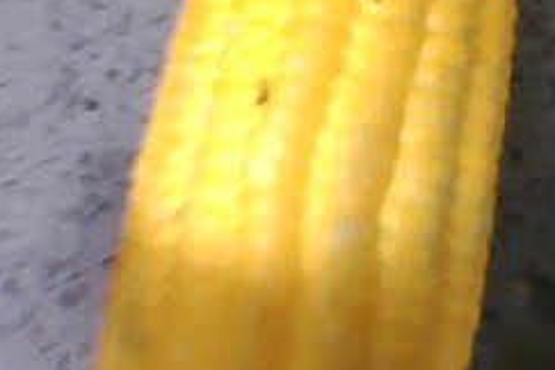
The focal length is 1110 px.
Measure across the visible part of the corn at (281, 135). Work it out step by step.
True span ≈ 4.7 cm
Endpoints: (153, 108), (495, 180)
Apparent span = √((495 - 153)² + (180 - 108)²) = 349 px
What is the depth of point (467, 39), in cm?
14.8
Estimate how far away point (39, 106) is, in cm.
20.1
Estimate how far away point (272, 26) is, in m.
0.15
